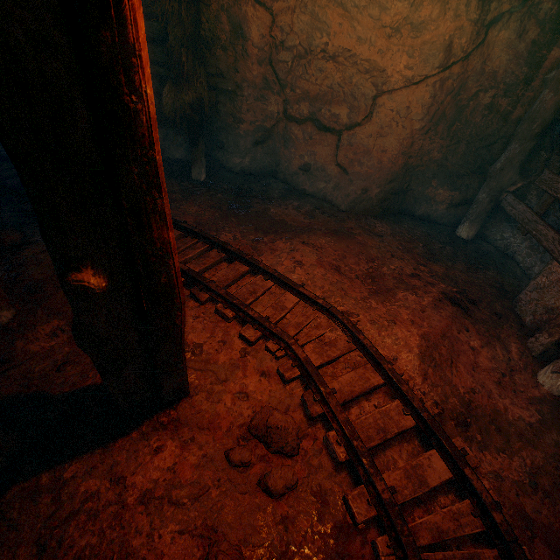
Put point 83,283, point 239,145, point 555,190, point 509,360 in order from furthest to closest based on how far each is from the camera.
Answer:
1. point 239,145
2. point 555,190
3. point 509,360
4. point 83,283

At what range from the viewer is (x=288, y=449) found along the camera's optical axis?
216 cm

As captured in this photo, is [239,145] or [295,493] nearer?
[295,493]

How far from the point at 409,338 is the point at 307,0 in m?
5.08

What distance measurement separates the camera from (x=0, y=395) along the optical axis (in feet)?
7.38

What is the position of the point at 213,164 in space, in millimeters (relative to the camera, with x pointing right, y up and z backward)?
(-1531, 2687, -6488)

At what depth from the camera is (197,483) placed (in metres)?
1.95

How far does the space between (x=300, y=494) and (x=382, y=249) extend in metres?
3.55

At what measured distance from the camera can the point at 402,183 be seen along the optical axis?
548 centimetres

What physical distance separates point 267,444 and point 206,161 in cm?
616

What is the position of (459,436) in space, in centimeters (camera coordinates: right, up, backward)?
(164, -142, -255)

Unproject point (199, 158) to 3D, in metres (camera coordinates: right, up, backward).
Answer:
(-1.60, 2.42, -5.58)

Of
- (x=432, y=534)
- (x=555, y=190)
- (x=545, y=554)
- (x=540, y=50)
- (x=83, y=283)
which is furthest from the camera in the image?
(x=540, y=50)

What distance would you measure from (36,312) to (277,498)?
2805 millimetres

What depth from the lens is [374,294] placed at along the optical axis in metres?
3.70

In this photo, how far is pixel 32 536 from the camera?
169 cm

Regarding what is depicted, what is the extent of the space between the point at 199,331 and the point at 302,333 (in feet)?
3.58

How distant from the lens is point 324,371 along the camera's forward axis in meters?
2.82

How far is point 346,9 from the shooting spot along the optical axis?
4145 mm

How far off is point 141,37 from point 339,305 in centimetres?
294

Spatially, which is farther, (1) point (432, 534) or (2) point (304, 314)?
(2) point (304, 314)

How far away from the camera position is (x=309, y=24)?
14.4 ft

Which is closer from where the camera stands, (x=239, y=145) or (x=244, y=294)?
(x=244, y=294)
